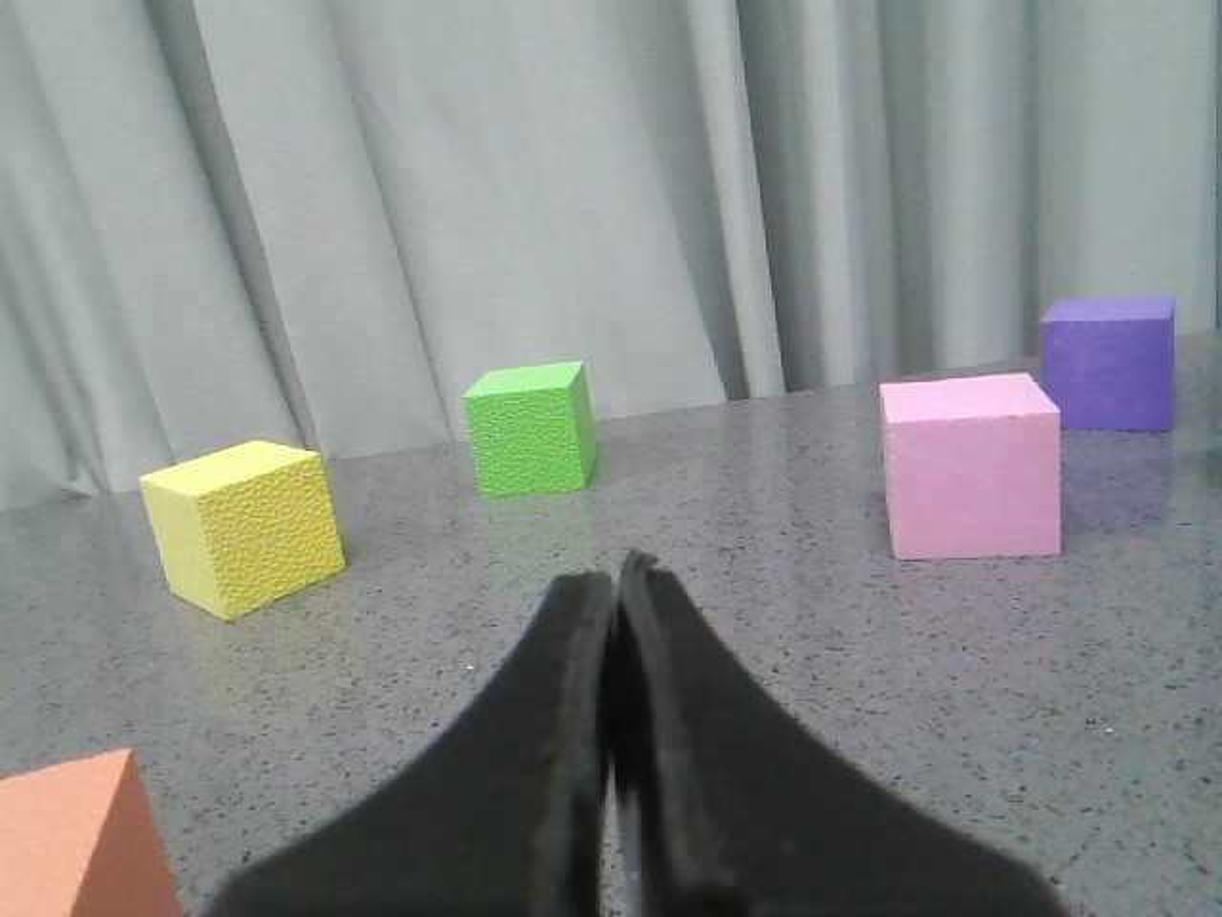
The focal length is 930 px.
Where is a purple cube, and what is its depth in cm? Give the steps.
Pixel: (1110, 348)
Edges: (1109, 298), (1109, 428)
Size in the image = 428 - 298 = 130 px
True size ≈ 7.1 cm
Depth = focal length * true size / size in the image = 930 * 7.1 / 130 = 50.8 cm
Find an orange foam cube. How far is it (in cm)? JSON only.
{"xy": [83, 854], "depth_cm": 17.8}
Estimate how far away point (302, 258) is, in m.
0.596
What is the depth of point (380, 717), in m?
0.323
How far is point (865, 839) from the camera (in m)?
0.062
